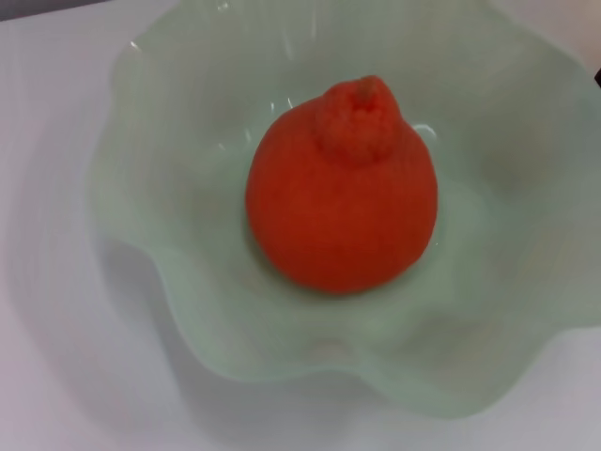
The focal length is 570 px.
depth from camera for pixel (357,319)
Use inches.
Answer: 9.6 in
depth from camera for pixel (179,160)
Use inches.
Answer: 10.3 in
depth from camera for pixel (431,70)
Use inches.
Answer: 11.6 in
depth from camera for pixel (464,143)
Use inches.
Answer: 11.5 in
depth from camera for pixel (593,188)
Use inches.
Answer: 9.7 in
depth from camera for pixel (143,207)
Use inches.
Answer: 9.4 in
